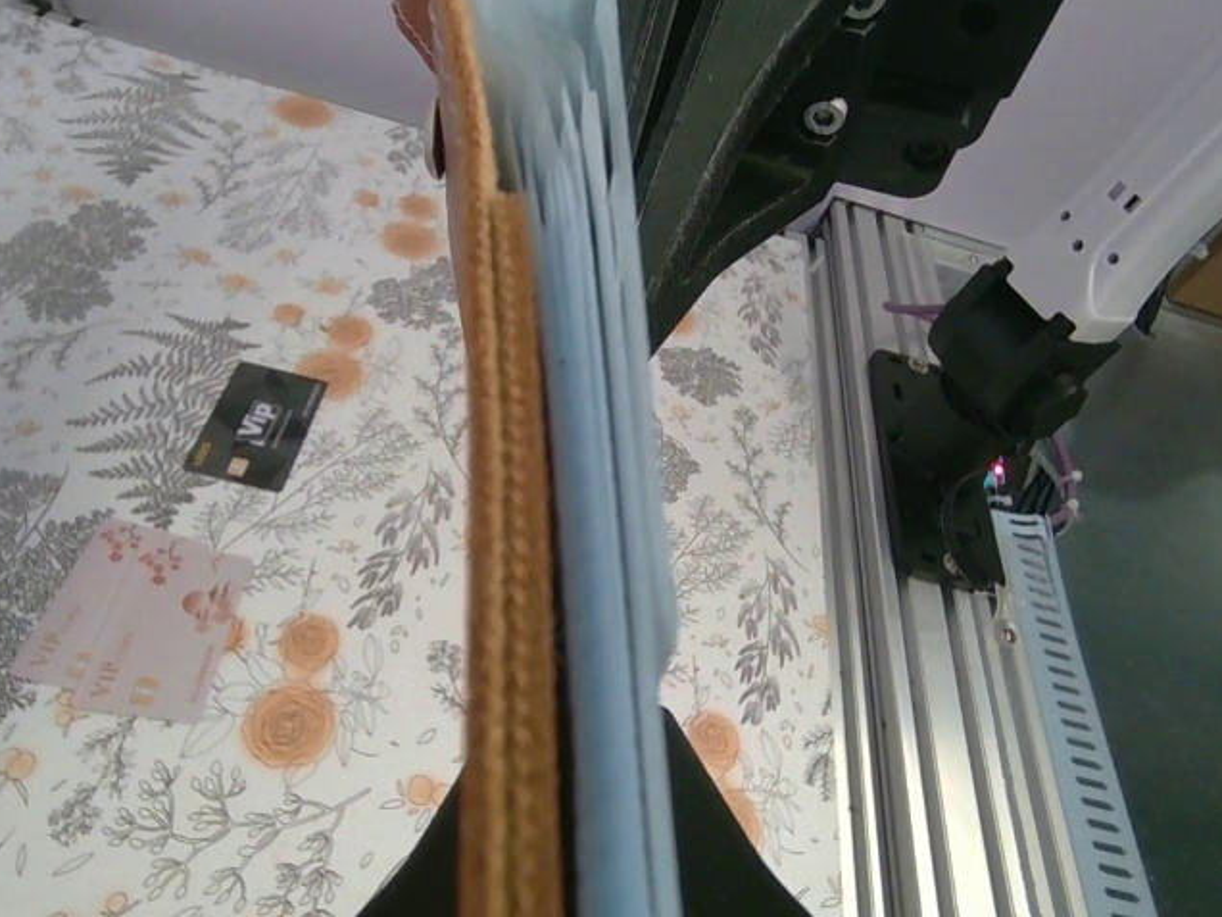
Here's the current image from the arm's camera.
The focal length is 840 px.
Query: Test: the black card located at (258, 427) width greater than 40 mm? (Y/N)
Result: Y.
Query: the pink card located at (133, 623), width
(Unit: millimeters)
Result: 55 mm.
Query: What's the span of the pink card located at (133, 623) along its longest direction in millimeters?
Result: 85 mm.
